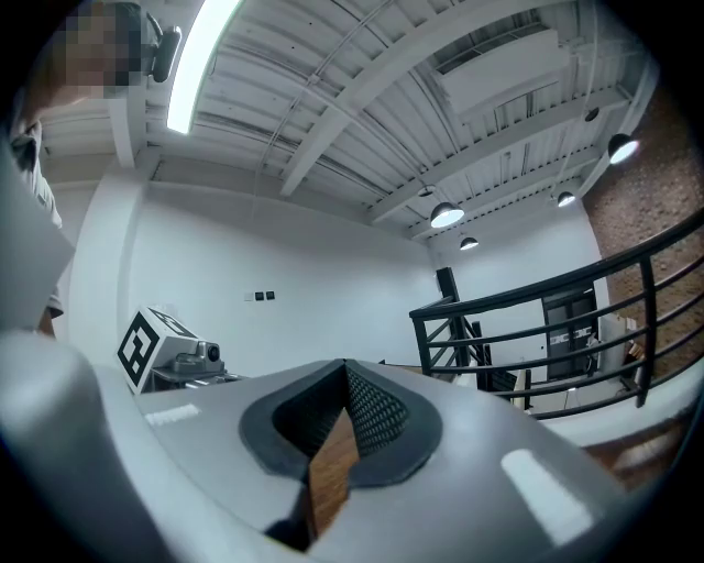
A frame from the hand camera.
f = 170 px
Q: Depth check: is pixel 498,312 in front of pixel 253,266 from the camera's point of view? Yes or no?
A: No.
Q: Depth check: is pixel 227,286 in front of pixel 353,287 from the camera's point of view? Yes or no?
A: Yes.
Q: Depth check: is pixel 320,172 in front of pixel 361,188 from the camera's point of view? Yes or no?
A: Yes.
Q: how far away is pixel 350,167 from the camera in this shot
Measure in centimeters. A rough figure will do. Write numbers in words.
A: Two hundred twenty centimetres.
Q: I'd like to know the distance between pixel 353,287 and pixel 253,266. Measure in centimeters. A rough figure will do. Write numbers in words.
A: One hundred forty-eight centimetres.
